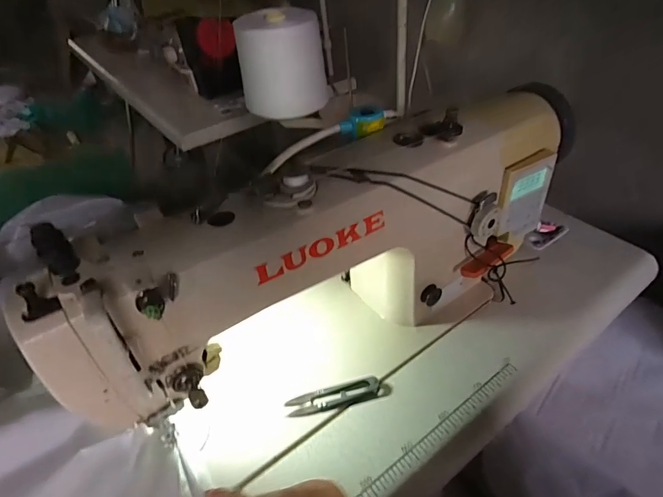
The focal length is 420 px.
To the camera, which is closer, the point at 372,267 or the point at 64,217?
the point at 372,267

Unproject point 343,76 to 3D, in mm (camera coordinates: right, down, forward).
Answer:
(38, -504, 1243)

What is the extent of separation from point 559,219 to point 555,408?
0.292 metres

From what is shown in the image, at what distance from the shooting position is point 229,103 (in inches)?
46.14

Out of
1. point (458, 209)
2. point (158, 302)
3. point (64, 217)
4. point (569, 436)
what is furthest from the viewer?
point (64, 217)

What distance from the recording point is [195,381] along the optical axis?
344mm

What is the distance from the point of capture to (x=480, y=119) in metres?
0.550

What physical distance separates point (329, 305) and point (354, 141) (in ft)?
0.707

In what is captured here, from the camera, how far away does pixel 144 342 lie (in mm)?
307

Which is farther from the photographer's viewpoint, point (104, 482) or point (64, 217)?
point (64, 217)

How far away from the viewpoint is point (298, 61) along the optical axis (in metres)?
0.775

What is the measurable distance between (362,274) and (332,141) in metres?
0.175

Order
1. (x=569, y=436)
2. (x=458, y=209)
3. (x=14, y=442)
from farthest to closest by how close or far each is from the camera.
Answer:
(x=569, y=436) > (x=458, y=209) > (x=14, y=442)

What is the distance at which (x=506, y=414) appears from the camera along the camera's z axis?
1.477 feet

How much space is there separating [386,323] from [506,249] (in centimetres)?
17.3

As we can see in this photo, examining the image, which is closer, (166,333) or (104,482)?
(166,333)

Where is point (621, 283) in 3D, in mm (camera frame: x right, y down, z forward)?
(416, 50, 584)

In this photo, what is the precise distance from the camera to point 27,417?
1.225ft

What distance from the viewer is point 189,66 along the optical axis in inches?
46.68

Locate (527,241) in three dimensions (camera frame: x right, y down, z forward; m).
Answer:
(0.292, -0.011, 0.613)

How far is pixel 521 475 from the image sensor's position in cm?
64.2

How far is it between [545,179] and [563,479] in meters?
0.441

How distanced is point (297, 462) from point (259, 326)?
0.565 feet
